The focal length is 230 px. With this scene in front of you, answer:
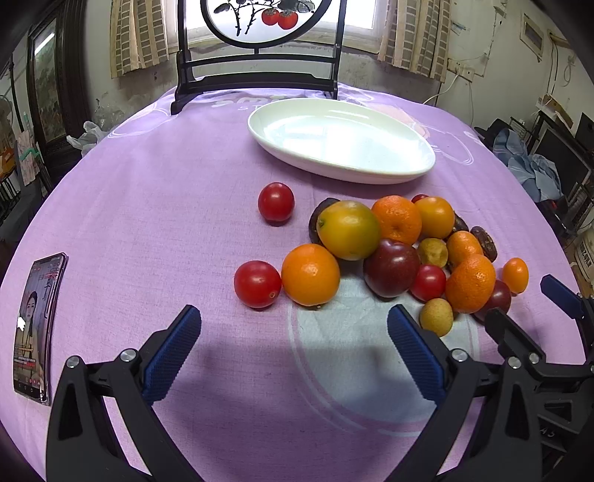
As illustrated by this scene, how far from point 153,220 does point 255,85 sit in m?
0.406

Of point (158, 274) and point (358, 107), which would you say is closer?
point (158, 274)

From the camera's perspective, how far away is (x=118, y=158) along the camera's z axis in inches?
9.93

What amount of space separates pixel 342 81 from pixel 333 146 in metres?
0.917

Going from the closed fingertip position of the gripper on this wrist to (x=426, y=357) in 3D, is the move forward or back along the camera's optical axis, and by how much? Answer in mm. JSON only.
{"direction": "back", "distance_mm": 64}

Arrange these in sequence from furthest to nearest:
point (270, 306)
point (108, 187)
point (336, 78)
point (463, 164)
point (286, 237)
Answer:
point (336, 78), point (463, 164), point (108, 187), point (286, 237), point (270, 306)

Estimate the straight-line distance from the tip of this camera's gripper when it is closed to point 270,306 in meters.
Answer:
0.024

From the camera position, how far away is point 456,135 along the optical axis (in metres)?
0.384

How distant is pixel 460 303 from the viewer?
120 mm

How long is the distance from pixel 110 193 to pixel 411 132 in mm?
439

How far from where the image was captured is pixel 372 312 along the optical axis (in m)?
0.148

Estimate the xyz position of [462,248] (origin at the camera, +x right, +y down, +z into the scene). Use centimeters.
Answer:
(13.9, 0.3, 15.0)

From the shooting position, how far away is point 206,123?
1.047 feet

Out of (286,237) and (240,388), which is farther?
(286,237)

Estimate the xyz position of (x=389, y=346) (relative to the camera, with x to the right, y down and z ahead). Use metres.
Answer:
(0.064, 0.068, 0.131)

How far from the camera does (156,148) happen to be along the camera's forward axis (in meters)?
0.270

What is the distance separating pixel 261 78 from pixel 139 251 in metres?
0.449

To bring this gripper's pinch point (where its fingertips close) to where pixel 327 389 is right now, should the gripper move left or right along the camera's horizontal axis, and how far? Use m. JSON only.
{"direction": "right", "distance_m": 0.020}

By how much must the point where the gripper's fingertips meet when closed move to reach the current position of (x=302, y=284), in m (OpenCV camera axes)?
(0.005, -0.011, 0.001)

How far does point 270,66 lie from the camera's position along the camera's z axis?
2.750ft

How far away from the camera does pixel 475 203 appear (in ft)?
0.795

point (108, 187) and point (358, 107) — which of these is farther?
point (358, 107)

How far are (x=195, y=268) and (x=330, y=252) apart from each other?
0.100 metres

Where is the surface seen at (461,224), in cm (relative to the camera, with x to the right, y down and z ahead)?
(17.2, -2.1, 18.7)

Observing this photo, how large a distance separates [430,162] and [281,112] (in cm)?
23.3

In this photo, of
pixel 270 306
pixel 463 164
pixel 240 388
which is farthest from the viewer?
pixel 463 164

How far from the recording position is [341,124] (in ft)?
1.086
